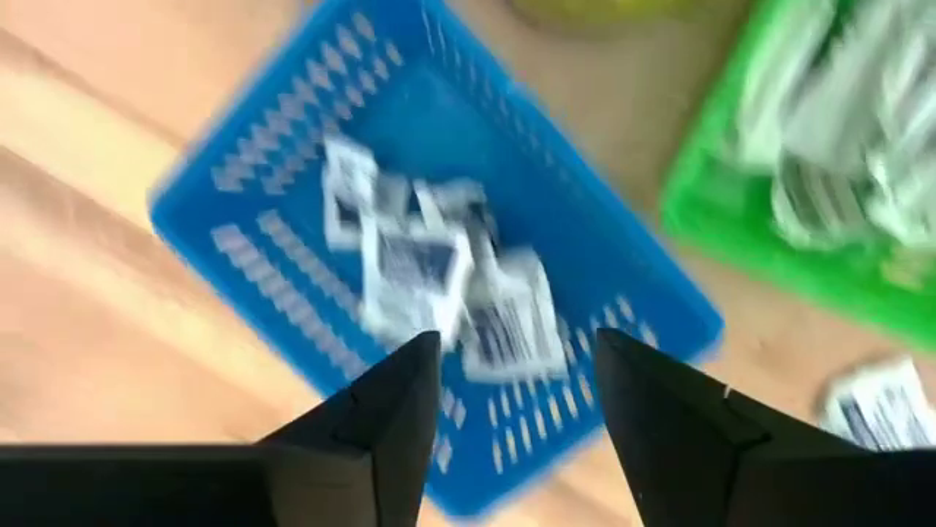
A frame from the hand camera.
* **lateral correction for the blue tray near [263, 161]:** Left.
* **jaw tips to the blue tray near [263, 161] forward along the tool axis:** 7.1cm.
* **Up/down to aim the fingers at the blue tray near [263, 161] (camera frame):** Up.
